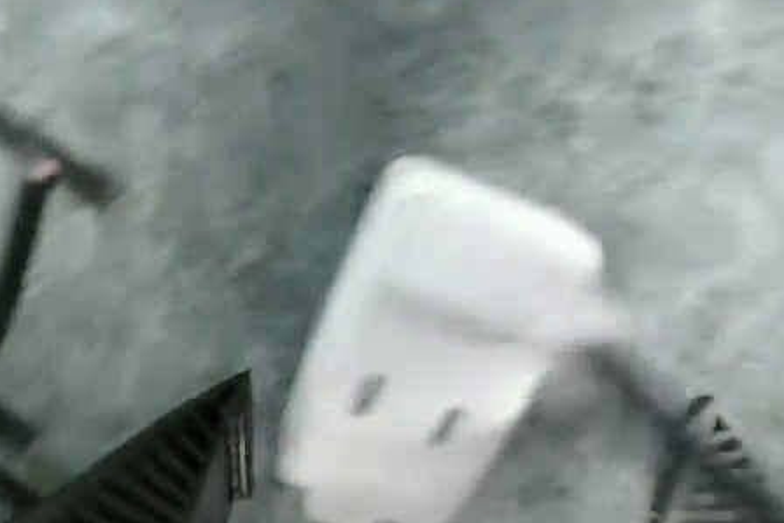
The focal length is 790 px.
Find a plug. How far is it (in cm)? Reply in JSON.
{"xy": [462, 287], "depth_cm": 10.8}
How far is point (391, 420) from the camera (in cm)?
11.7
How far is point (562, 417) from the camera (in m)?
0.12
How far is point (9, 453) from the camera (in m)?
0.14
